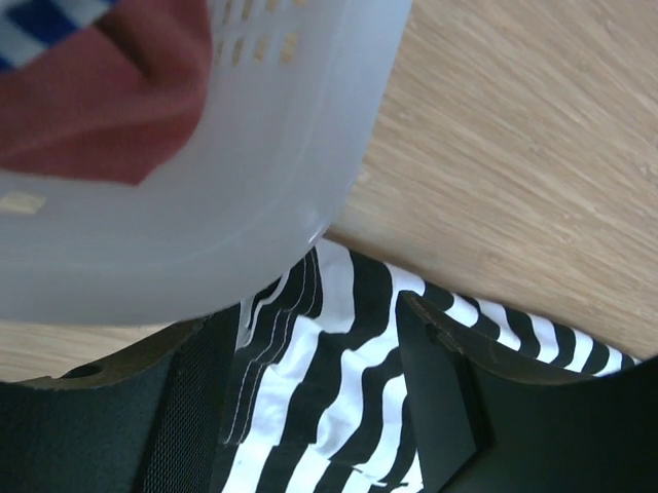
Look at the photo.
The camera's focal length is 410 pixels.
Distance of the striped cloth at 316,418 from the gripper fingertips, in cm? 8.7 cm
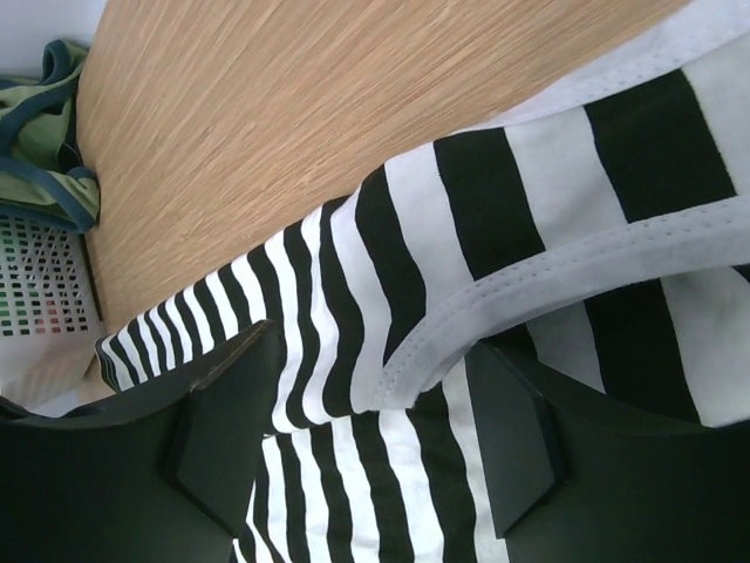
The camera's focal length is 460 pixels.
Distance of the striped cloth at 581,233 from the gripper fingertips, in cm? 7.1 cm
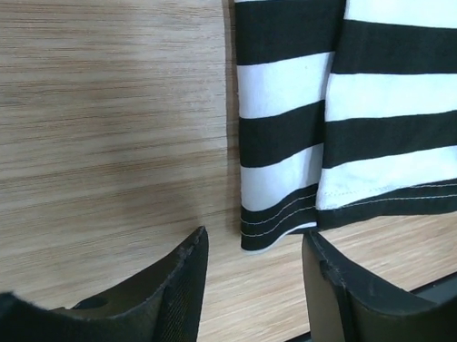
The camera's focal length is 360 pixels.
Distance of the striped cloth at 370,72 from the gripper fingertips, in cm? 8.2 cm
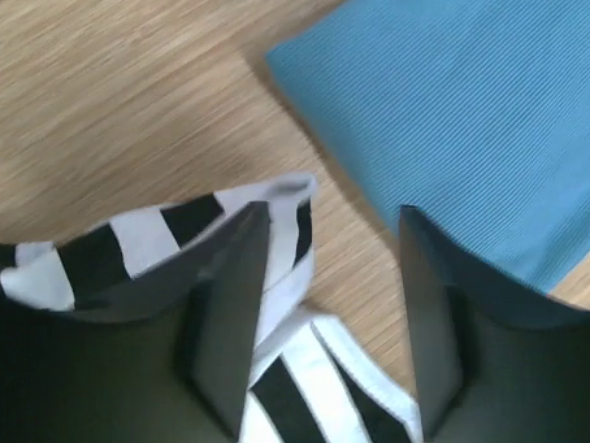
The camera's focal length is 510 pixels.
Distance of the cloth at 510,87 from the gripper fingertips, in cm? 10.6 cm
